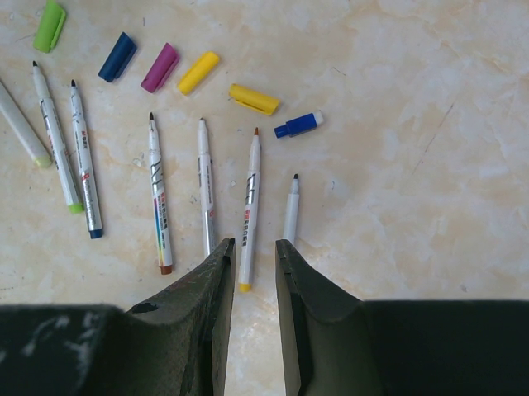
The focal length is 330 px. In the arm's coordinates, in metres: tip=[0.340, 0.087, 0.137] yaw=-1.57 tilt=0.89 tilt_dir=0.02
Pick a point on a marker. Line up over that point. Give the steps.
Marker: at (87, 176)
Where the gripper would land: (261, 227)
Gap right in the picture ≈ -0.146 m
Gap up in the picture ≈ 0.041 m
Picture right, in the arm's axes = (cos(yaw), sin(yaw)) = (cos(-1.57), sin(-1.57)) = (0.001, -1.000)
Picture up, in the arm's axes = (-sin(yaw), cos(yaw)) = (1.000, 0.001)
Move = gap right × picture right + gap up × picture up = -0.146 × (0.001, -1.000) + 0.041 × (1.000, 0.001) = (0.041, 0.146) m
Goal = tip + move = (0.340, 0.087) + (0.041, 0.146) = (0.381, 0.233) m
Distance to move = √(0.041² + 0.146²) = 0.152 m
Lined up before moving (within 0.02 m)? 0.152 ≥ 0.02, so no
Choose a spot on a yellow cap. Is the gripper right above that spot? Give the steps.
Yellow cap: at (256, 101)
Where the gripper would land: (261, 227)
Gap right in the picture ≈ -0.004 m
Gap up in the picture ≈ 0.102 m
Picture right, in the arm's axes = (cos(yaw), sin(yaw)) = (cos(-1.57), sin(-1.57)) = (0.001, -1.000)
Picture up, in the arm's axes = (-sin(yaw), cos(yaw)) = (1.000, 0.001)
Move = gap right × picture right + gap up × picture up = -0.004 × (0.001, -1.000) + 0.102 × (1.000, 0.001) = (0.102, 0.004) m
Goal = tip + move = (0.340, 0.087) + (0.102, 0.004) = (0.442, 0.091) m
Distance to move = √(0.102² + 0.004²) = 0.102 m
Lined up (within 0.02 m)? 0.102 ≥ 0.02, so no
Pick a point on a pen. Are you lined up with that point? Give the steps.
Pen: at (52, 124)
Where the gripper would land: (261, 227)
Gap right in the picture ≈ -0.175 m
Gap up in the picture ≈ 0.085 m
Picture right, in the arm's axes = (cos(yaw), sin(yaw)) = (cos(-1.57), sin(-1.57)) = (0.001, -1.000)
Picture up, in the arm's axes = (-sin(yaw), cos(yaw)) = (1.000, 0.001)
Move = gap right × picture right + gap up × picture up = -0.175 × (0.001, -1.000) + 0.085 × (1.000, 0.001) = (0.085, 0.175) m
Goal = tip + move = (0.340, 0.087) + (0.085, 0.175) = (0.425, 0.262) m
Distance to move = √(0.085² + 0.175²) = 0.195 m
Lined up (within 0.02 m)? 0.195 ≥ 0.02, so no
